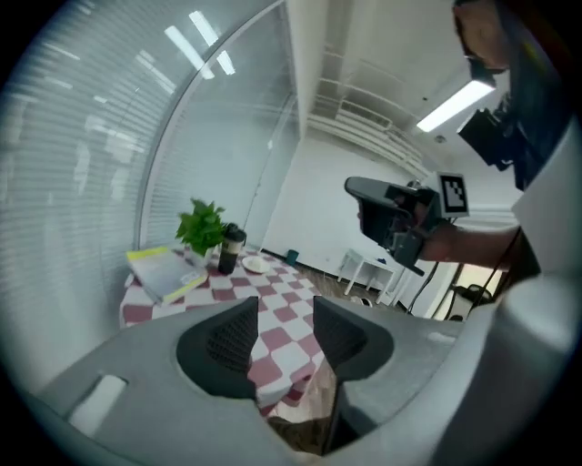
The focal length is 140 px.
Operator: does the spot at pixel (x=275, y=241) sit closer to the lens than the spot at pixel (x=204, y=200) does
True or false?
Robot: False
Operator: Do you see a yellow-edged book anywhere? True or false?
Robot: True
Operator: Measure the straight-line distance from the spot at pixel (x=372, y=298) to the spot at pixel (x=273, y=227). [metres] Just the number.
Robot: 2.45
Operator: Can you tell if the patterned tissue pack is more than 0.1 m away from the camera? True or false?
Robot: Can't see any patterned tissue pack
